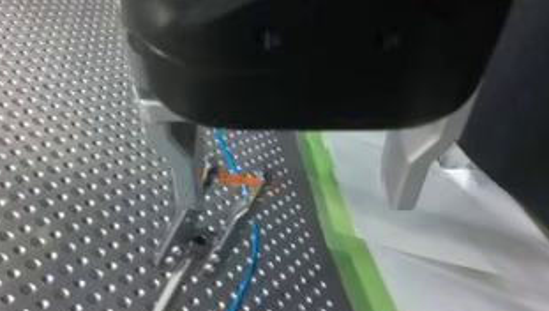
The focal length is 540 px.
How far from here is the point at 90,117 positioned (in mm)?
498

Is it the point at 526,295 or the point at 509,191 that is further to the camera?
the point at 509,191

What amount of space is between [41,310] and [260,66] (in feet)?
0.96

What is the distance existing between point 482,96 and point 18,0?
69.1 centimetres

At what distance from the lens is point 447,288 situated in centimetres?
54.7

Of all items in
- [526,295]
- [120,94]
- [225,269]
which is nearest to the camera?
[225,269]

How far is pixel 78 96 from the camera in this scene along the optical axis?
516 mm

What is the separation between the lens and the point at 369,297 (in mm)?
474

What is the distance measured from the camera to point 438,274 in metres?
0.56

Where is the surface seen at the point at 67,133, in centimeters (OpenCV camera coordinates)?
(-18.0, -1.9, 46.4)

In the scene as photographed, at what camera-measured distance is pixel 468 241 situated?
0.67 metres

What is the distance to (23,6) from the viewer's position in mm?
612

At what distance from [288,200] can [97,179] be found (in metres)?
0.19

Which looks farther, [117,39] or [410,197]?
[117,39]

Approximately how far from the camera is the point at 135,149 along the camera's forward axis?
0.49 meters

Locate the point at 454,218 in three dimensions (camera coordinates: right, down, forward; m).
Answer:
(0.234, 0.082, 0.708)
